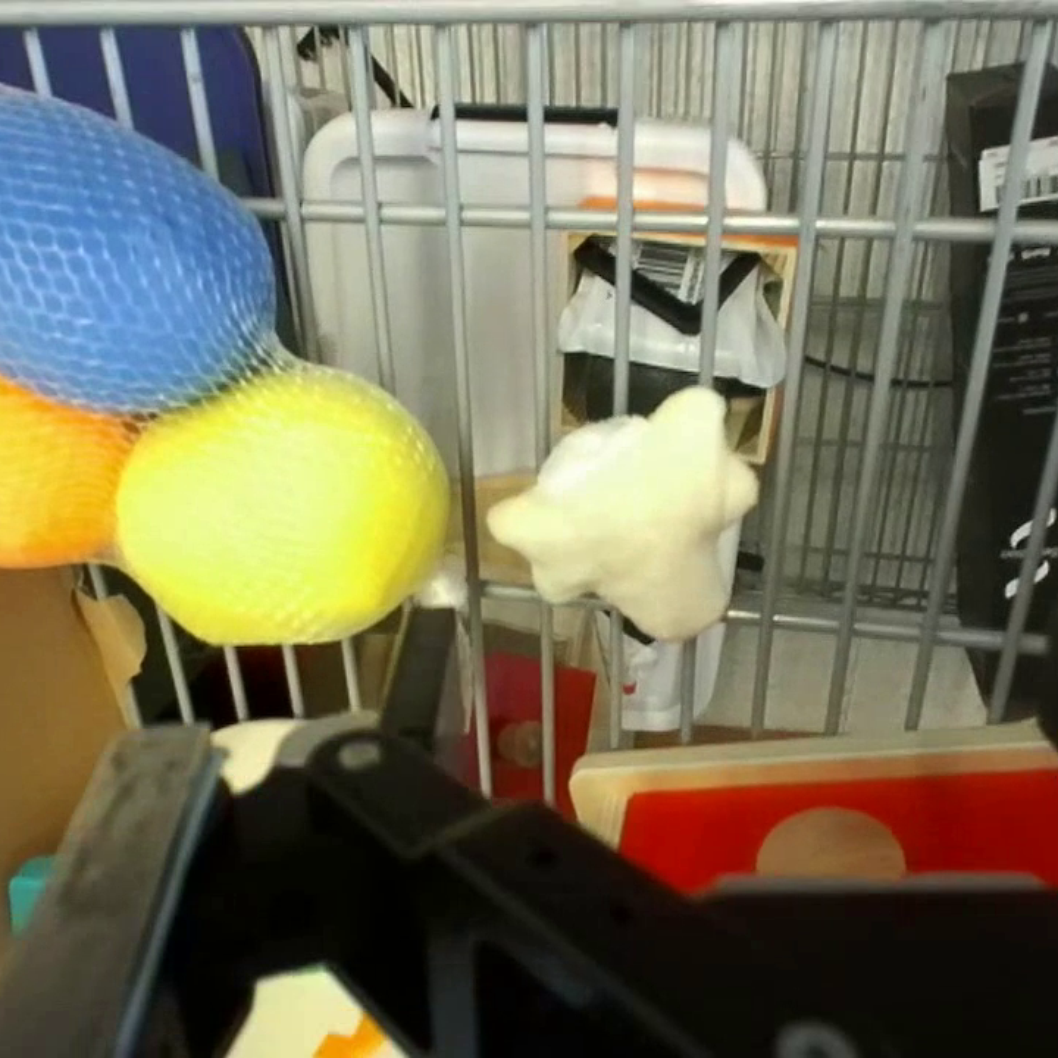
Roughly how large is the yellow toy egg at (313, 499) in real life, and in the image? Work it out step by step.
Actual size: about 7.6 cm
Opposite edges: (137, 579), (433, 446)
Size in pixels = sqrt((433 - 137)^2 + (579 - 446)^2) = 325 px
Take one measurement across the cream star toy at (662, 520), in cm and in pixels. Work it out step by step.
Actual size: about 5.8 cm
Opposite edges: (532, 576), (757, 481)
Size in pixels = sqrt((757 - 532)^2 + (576 - 481)^2) = 244 px
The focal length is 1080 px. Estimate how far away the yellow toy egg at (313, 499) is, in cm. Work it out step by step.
Distance = focal length * actual size / size in pixels = 1080 * 7.6 / 325 = 25.3 cm
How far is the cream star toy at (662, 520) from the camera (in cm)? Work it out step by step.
Distance = focal length * actual size / size in pixels = 1080 * 5.8 / 244 = 25.7 cm
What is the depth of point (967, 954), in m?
0.09
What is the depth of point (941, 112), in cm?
75.5
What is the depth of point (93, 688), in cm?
34.8
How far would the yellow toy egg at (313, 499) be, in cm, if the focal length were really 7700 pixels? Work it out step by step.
Distance = focal length * actual size / size in pixels = 7700 * 7.6 / 325 = 180.1 cm
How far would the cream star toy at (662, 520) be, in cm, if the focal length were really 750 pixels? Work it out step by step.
Distance = focal length * actual size / size in pixels = 750 * 5.8 / 244 = 17.8 cm
